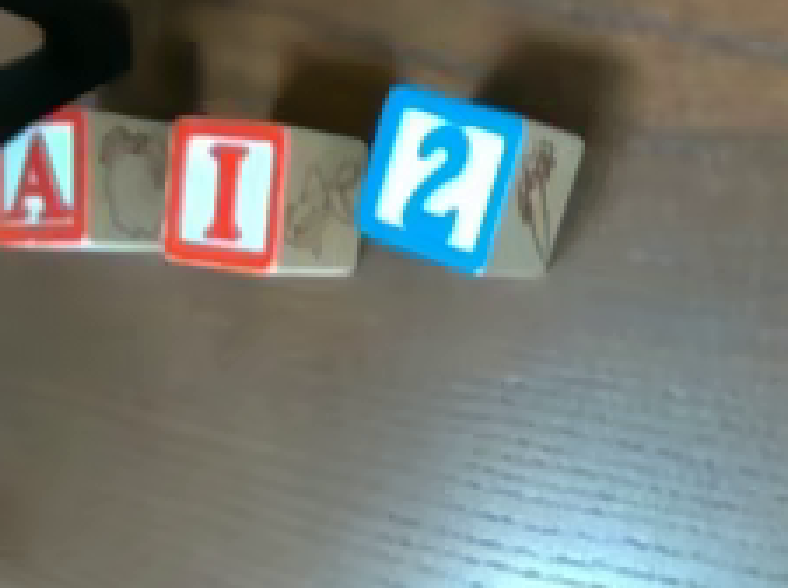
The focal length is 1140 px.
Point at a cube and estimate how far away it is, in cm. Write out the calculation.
Pixel: (264, 180)
Edges: (259, 270), (269, 124)
Apparent size = √((269 - 259)² + (270 - 124)²) = 146 px
Real size ≈ 2.9 cm
Distance from the camera = focal length · real size / apparent size = 1140 · 2.9 / 146 = 22.6 cm
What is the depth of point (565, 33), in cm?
23.3
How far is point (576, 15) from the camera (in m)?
0.23
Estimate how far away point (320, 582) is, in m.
0.26
